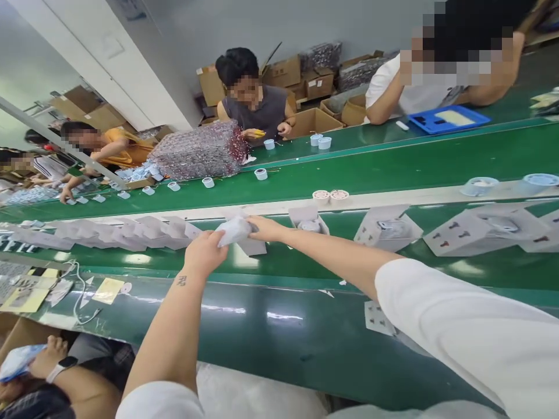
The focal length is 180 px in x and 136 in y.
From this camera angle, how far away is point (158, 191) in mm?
1043

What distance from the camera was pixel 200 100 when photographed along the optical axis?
2967 mm

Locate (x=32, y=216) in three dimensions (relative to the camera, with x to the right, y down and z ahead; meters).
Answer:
(-2.572, 0.095, 1.296)

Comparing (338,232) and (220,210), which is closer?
(220,210)

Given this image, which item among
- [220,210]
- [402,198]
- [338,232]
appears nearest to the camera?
[220,210]

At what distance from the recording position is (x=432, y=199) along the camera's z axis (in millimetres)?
770

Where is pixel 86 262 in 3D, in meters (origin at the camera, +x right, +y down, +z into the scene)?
(-1.114, 0.417, 0.804)

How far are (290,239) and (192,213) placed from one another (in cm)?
36.4

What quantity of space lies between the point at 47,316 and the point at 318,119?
2842 millimetres

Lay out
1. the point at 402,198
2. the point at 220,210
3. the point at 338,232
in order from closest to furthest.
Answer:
the point at 220,210 → the point at 402,198 → the point at 338,232

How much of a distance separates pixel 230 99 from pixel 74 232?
48.36 inches

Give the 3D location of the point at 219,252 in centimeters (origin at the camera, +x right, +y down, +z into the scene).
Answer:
(-12.3, 11.9, 35.8)

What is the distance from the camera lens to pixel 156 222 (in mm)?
554

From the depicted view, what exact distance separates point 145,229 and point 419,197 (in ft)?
3.146

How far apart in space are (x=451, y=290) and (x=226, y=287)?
0.537 m

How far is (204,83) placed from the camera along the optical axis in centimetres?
246.5

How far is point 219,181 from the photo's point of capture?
3.168 ft

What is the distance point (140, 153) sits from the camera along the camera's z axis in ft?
4.737

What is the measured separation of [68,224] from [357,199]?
1242 mm

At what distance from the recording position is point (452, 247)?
59.5 cm

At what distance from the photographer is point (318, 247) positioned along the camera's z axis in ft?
1.204
